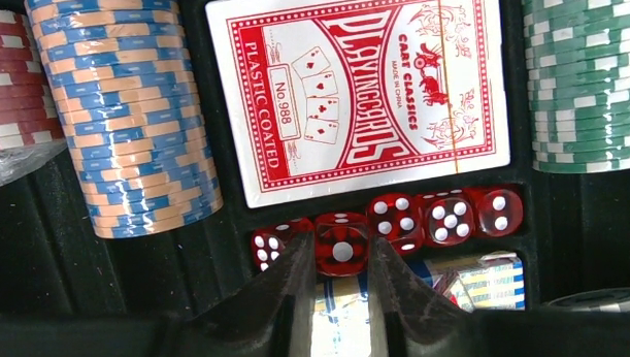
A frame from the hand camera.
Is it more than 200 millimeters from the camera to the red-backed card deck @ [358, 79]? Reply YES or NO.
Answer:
NO.
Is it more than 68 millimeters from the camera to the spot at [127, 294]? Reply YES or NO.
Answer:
YES.
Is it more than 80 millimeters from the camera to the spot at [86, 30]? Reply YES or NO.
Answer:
YES.
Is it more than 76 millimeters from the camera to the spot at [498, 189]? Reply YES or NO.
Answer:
YES.
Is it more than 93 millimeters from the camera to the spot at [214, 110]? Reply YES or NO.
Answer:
YES.
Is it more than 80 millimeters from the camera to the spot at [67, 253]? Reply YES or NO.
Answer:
YES.
